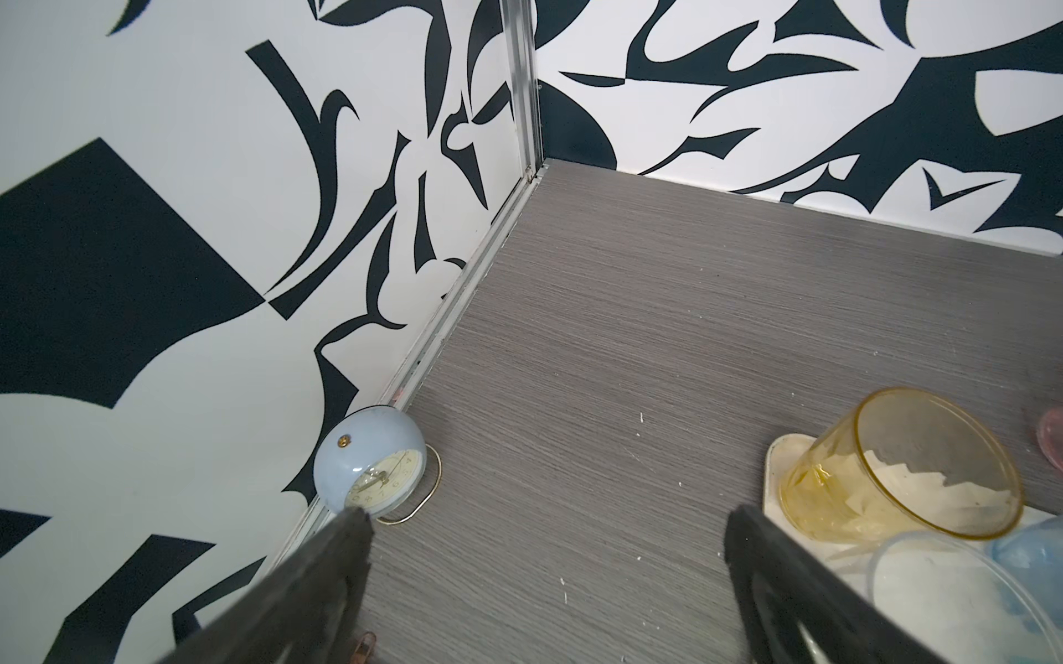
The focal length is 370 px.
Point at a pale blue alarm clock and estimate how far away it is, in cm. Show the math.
Position in the image: (371, 457)
Endpoints: (342, 420), (397, 505)
Size in pixels = sqrt((397 - 342)^2 + (505 - 420)^2) = 101 px
Physical size: about 8.4 cm
Distance = focal length * physical size / size in pixels = 370 * 8.4 / 101 = 30.8 cm
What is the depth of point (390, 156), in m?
0.38
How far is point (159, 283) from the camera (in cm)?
23.2
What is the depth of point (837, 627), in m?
0.06
